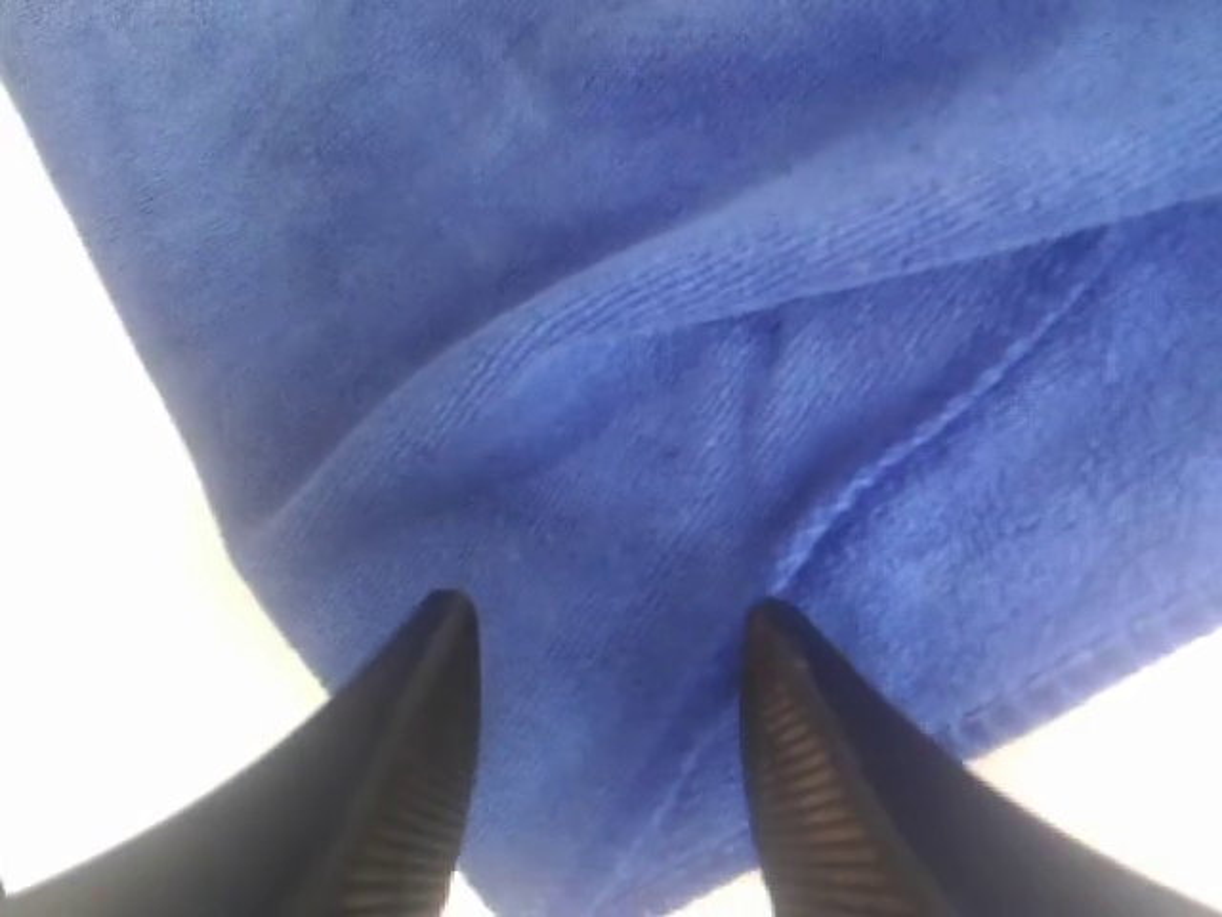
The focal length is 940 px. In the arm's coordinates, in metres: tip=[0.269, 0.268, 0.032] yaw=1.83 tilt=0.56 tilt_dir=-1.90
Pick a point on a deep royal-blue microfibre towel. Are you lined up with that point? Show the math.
Deep royal-blue microfibre towel: pixel (575, 289)
Going straight down, the gripper lands at: (643, 644)
Gap right in the image ≈ -0.004 m
Gap up in the image ≈ 0.048 m
Image right, in the arm's axes = (cos(yaw), sin(yaw)) = (cos(1.83), sin(1.83)) = (-0.256, 0.967)
Image up, in the arm's axes = (-sin(yaw), cos(yaw)) = (-0.967, -0.256)
Move = gap right × image right + gap up × image up = -0.004 × (-0.256, 0.967) + 0.048 × (-0.967, -0.256) = (-0.045, -0.016) m
Target = tip + move = (0.269, 0.268) + (-0.045, -0.016) = (0.224, 0.252) m
Distance to move = √((-0.045)² + (-0.016)²) = 0.048 m
Lined up (within 0.02 m)? 0.048 ≥ 0.02, so no
